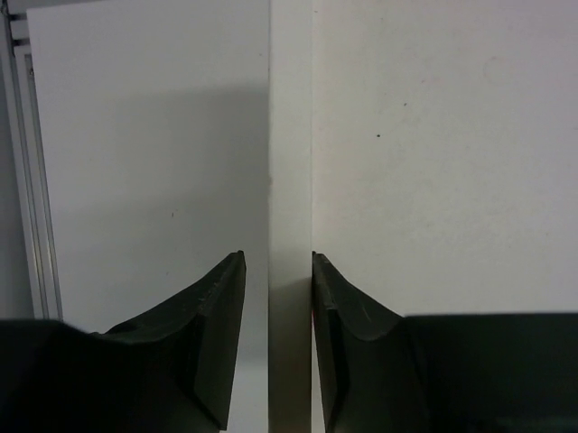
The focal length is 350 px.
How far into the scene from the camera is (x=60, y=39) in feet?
1.289

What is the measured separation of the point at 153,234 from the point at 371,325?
0.362 m

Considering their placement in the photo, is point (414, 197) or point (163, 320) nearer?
point (163, 320)

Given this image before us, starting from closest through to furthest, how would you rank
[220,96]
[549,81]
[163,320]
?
[163,320] < [549,81] < [220,96]

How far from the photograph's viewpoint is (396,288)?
0.155m

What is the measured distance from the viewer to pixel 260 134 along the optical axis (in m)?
0.392

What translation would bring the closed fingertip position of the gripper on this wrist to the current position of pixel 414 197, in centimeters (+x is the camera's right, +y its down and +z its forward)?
(6.0, -2.7, 0.5)

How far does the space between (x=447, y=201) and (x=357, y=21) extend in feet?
0.288

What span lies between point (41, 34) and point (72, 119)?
0.333 feet

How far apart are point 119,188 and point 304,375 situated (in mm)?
345

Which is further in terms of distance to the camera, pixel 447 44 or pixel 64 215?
pixel 64 215

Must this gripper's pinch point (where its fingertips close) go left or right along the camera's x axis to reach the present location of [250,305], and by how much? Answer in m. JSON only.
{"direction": "left", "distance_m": 0.040}

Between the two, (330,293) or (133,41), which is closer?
(330,293)

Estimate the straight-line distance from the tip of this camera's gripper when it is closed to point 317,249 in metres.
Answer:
0.018

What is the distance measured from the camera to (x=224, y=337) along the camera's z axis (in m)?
0.112

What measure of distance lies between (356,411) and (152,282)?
37.0 cm

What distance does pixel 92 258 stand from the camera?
39.3cm

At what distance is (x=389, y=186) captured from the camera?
0.154 metres

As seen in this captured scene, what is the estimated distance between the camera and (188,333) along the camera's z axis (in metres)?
0.074

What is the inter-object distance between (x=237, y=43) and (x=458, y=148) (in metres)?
0.318

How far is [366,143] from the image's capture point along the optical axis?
6.03 inches

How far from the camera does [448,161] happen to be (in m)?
0.153

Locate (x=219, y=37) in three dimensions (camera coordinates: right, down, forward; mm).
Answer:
(-81, -200, 392)

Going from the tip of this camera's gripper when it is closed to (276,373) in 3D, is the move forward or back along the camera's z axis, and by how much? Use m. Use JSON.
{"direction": "back", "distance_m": 0.025}

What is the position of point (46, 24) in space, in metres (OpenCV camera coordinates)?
(-0.276, -0.215, 0.393)

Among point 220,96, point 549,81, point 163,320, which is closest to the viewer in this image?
point 163,320

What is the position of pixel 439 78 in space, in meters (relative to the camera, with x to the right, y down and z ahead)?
(0.064, -0.060, 0.153)
